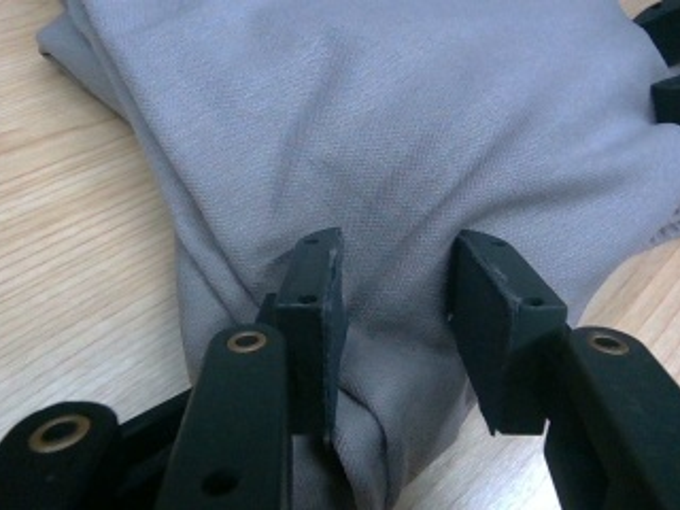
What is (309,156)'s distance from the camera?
9.8 cm

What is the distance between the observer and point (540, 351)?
0.070 m

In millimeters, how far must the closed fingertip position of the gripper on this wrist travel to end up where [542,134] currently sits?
54

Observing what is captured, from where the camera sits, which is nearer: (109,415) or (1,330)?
(109,415)

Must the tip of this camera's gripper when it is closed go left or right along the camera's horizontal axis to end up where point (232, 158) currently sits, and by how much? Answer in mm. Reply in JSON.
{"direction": "left", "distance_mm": 36}

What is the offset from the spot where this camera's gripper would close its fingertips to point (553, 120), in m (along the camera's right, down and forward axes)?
(0.043, -0.044, 0.008)

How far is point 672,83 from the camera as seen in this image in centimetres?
14.4

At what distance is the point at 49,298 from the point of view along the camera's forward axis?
11.2cm

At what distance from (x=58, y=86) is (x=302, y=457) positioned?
137 mm

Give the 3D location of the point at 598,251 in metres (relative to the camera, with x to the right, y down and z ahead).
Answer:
(0.060, -0.001, 0.105)

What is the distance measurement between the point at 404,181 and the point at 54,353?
87mm

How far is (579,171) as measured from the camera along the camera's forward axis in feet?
0.371

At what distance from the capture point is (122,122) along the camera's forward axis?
143 mm

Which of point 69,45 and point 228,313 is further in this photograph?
point 69,45

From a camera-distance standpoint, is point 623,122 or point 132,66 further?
point 623,122

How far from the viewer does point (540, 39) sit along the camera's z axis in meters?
0.143

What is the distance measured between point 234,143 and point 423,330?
5.6cm

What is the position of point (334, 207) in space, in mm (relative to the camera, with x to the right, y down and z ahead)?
(-1, -10, 97)

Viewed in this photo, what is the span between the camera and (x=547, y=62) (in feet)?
0.445

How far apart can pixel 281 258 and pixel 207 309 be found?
18 millimetres

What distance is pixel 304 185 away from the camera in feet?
0.319

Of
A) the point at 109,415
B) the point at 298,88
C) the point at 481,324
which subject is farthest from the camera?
the point at 298,88

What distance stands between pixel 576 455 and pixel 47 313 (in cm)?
11.3

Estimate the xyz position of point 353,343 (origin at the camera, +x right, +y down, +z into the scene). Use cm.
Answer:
(0.3, 1.8, 9.2)

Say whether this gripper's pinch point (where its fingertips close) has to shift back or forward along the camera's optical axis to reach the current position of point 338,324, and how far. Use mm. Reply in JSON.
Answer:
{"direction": "back", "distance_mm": 32}

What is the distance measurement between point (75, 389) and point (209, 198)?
0.171ft

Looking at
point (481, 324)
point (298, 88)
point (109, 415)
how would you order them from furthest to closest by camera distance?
point (298, 88) > point (481, 324) > point (109, 415)
